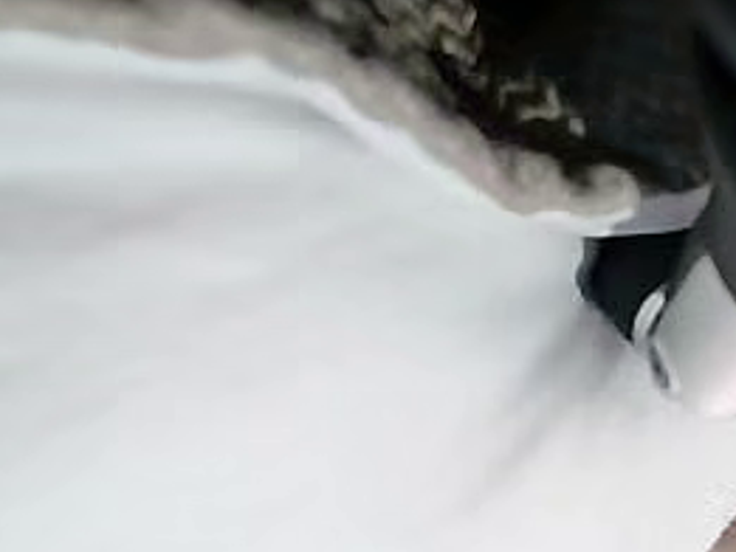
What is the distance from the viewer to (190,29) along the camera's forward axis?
10.3cm

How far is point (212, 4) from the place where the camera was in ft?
0.34

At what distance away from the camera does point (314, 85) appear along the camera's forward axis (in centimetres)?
10.7

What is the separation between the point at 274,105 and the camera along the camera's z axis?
0.358 ft

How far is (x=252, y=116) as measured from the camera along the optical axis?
0.11m

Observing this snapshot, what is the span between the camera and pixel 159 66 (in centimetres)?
10.6

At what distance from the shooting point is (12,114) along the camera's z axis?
0.361ft

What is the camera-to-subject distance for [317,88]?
107 mm
